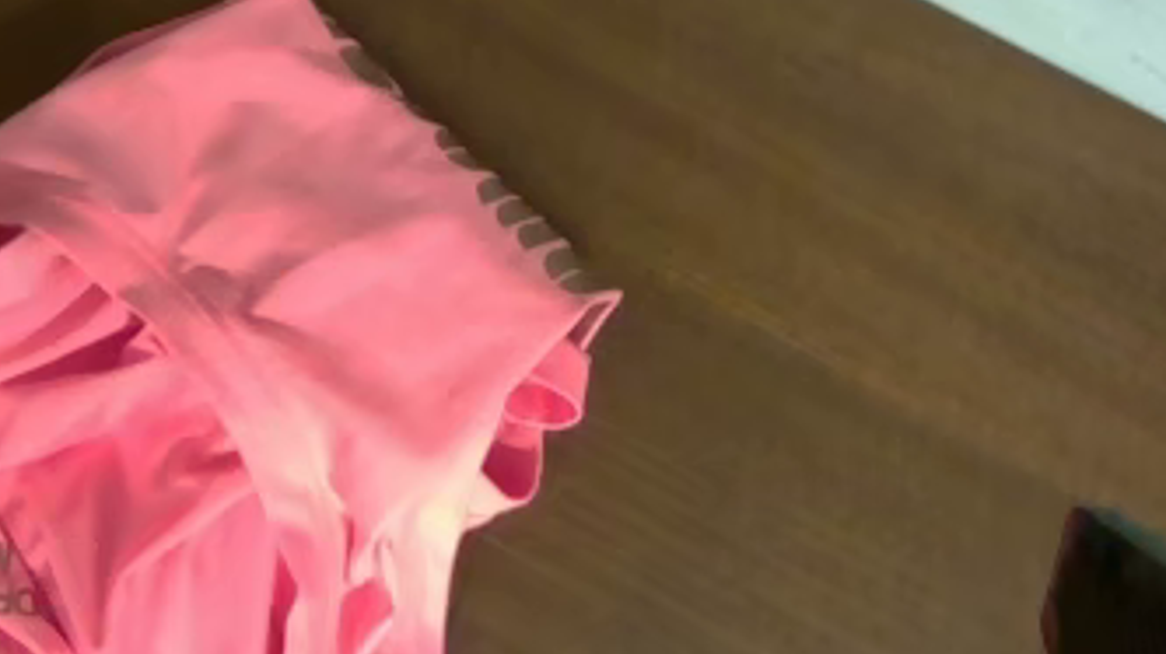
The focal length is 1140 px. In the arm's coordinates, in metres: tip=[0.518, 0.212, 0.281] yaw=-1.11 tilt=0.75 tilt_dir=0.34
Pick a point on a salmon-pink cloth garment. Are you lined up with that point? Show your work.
Salmon-pink cloth garment: at (190, 340)
Going straight down, the gripper lands at: (408, 524)
Offset right in the image ≈ -0.063 m
Offset up in the image ≈ 0.049 m
Image right, in the arm's axes = (cos(yaw), sin(yaw)) = (cos(-1.11), sin(-1.11)) = (0.445, -0.896)
Image up, in the arm's axes = (-sin(yaw), cos(yaw)) = (0.896, 0.445)
Move = offset right × image right + offset up × image up = -0.063 × (0.445, -0.896) + 0.049 × (0.896, 0.445) = (0.016, 0.078) m
Target = tip + move = (0.518, 0.212) + (0.016, 0.078) = (0.534, 0.290) m
Length of the move = √(0.016² + 0.078²) = 0.080 m
Lined up (within 0.02 m)? 0.080 ≥ 0.02, so no
